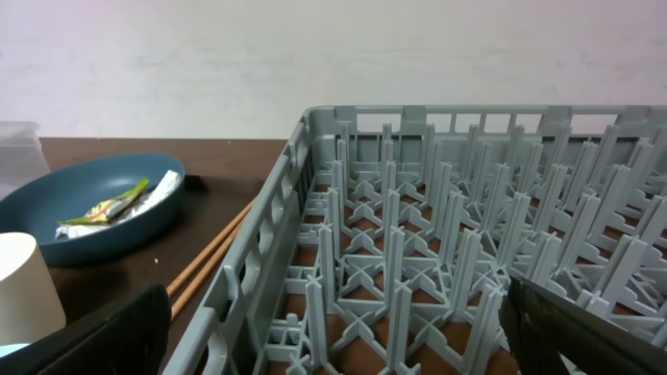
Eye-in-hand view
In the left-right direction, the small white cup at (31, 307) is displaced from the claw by 8.8 inches to the left.
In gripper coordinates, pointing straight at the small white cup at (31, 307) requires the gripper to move down.
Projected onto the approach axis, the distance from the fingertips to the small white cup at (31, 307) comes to 4.6 inches.
